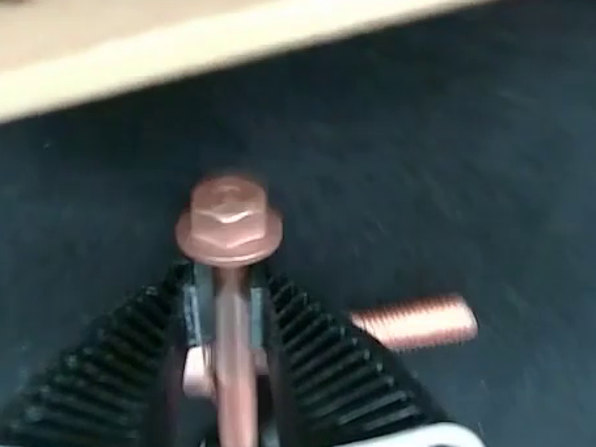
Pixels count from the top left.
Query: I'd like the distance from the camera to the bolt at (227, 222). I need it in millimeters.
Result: ~114 mm
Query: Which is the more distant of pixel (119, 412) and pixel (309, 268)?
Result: pixel (309, 268)
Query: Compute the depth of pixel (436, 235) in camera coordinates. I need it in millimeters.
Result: ~152 mm
